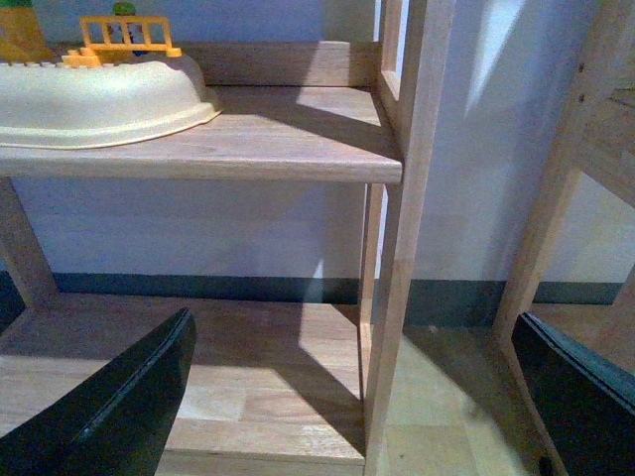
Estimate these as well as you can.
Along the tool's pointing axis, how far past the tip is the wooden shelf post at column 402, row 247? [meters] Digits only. 0.20
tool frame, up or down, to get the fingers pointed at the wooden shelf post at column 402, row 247 down
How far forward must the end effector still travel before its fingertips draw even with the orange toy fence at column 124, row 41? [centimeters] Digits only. 33
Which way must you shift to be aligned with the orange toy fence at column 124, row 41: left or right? left
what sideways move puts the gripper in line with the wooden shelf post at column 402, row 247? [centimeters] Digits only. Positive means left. -6
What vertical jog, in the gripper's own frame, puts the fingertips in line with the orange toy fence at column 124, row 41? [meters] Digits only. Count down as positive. -0.05
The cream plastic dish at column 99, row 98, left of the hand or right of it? left
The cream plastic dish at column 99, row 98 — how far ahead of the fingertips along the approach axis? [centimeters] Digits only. 23
